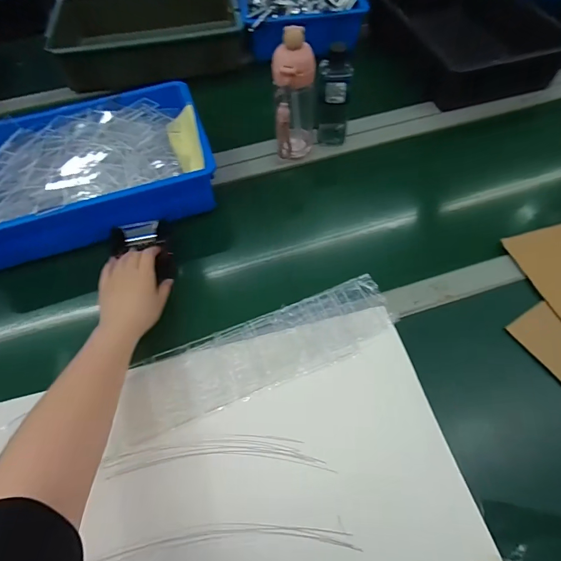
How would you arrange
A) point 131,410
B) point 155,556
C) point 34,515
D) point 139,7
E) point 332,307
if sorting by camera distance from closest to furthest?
point 34,515, point 155,556, point 131,410, point 332,307, point 139,7

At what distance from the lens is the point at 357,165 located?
1072mm

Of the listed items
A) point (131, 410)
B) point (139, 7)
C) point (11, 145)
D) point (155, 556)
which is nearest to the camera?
point (155, 556)

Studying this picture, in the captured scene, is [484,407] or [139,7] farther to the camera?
[139,7]

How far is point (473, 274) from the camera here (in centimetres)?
53.8

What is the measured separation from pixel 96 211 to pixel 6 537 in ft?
1.312

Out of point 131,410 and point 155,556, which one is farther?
point 131,410

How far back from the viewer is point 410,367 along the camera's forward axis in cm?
46.5

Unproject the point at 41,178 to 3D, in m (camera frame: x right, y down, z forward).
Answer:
(-0.382, -0.163, 0.591)

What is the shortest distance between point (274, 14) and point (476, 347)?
33.22 inches

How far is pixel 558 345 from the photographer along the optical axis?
47.7 centimetres

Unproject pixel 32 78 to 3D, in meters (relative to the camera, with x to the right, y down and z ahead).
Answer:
(-0.673, -0.549, 1.002)

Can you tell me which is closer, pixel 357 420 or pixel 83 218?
pixel 357 420

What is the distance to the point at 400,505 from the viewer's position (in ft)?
1.305

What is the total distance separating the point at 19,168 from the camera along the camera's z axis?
0.609 m

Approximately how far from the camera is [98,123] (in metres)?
0.643

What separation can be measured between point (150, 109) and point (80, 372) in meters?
0.500

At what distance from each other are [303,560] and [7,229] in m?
0.555

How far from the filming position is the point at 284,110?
0.601 meters

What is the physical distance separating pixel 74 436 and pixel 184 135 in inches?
19.28

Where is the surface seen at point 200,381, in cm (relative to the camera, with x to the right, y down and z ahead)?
(-10.1, 12.7, 46.4)

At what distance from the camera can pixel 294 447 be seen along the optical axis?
43.3 centimetres

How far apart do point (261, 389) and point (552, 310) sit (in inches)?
15.80
